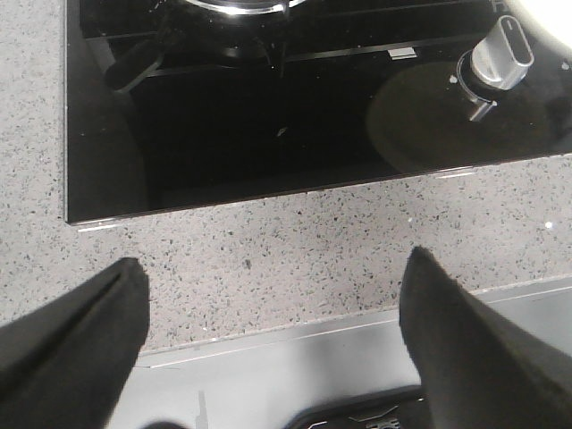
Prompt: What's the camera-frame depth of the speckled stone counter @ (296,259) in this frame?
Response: roughly 28.2cm

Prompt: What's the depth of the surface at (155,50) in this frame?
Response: roughly 33.2cm

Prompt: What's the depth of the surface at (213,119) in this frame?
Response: roughly 31.3cm

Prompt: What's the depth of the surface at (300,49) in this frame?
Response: roughly 34.0cm

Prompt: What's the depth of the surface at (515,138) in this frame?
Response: roughly 32.2cm

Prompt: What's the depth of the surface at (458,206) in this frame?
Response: roughly 30.1cm

